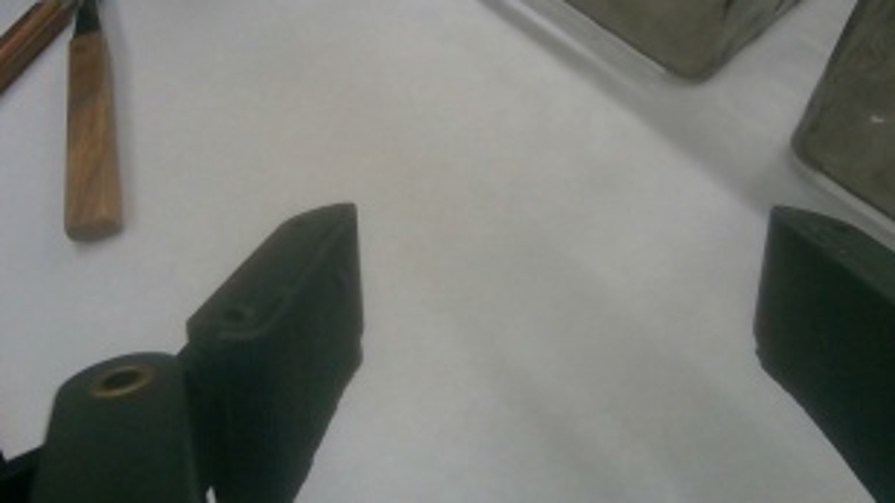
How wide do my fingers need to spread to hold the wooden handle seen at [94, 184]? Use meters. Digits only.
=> 0.016
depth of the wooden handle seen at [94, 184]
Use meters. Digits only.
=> 0.219
